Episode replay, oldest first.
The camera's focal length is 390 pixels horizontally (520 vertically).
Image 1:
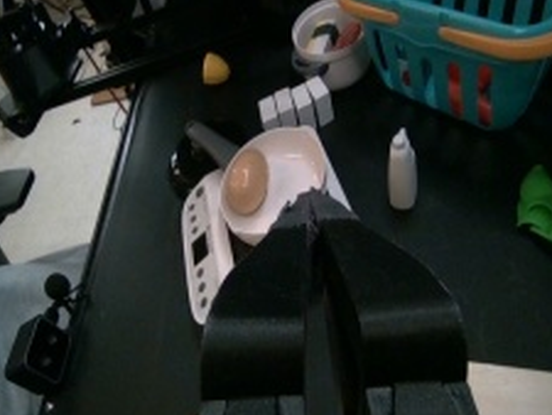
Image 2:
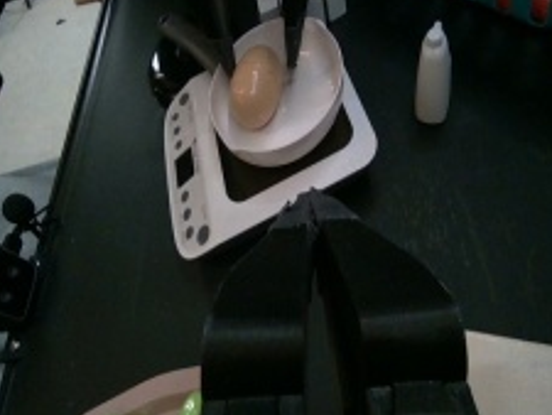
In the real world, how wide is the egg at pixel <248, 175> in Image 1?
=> 46 millimeters
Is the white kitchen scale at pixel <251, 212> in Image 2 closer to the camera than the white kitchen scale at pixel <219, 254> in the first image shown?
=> yes
